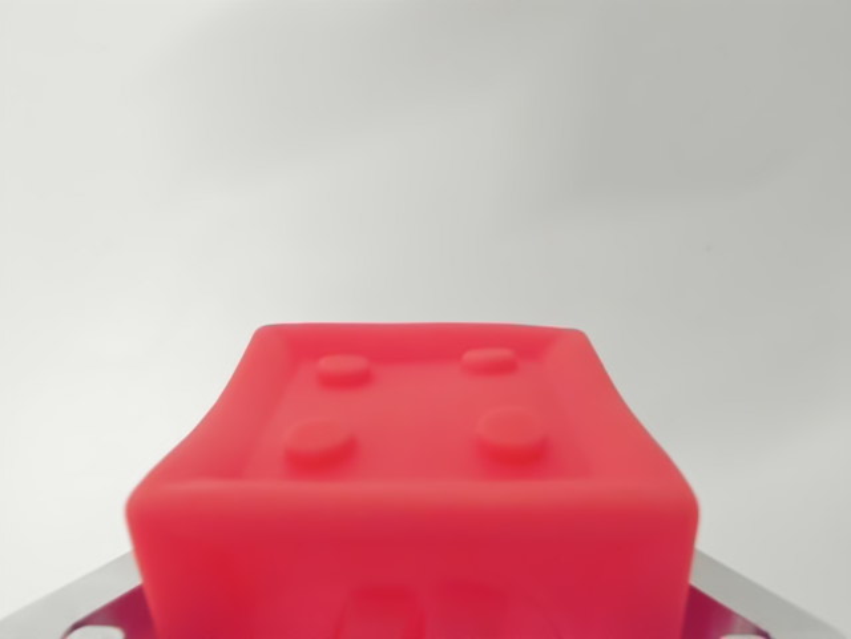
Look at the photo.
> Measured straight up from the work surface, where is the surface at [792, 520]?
0.000 m.
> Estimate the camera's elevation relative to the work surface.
0.219 m.
